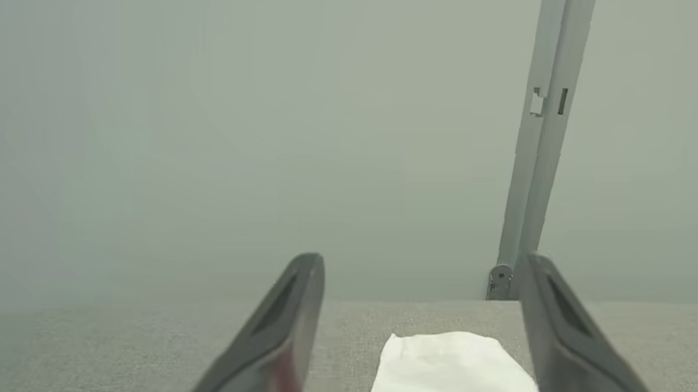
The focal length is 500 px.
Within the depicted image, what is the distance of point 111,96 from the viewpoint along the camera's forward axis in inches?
24.92

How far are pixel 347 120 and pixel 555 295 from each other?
0.565m

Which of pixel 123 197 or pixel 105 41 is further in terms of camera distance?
pixel 123 197

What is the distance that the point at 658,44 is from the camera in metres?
0.604

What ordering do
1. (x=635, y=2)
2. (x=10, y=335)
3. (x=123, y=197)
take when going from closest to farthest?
1. (x=10, y=335)
2. (x=635, y=2)
3. (x=123, y=197)

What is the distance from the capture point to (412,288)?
0.731 m

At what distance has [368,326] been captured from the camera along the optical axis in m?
0.379

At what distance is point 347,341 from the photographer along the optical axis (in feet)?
1.177

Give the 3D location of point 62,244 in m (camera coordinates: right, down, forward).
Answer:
(-0.389, 0.068, 0.706)

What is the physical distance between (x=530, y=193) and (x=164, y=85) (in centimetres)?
50.0

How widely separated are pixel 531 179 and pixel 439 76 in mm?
199

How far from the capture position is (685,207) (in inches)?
26.98

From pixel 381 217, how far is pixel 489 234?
162 millimetres

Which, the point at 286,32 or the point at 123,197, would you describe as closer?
the point at 286,32

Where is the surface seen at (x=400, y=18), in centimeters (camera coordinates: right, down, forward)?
(6.3, -20.9, 59.5)

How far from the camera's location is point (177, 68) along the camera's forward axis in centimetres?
62.1

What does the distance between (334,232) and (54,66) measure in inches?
15.26

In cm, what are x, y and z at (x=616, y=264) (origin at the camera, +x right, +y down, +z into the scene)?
(42.3, 10.7, 72.8)

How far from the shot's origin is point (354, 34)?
1.978ft

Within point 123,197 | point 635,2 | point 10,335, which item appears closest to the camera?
point 10,335

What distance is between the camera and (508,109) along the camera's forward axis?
633 mm

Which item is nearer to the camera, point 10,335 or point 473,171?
point 10,335

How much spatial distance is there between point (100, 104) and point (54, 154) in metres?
0.093
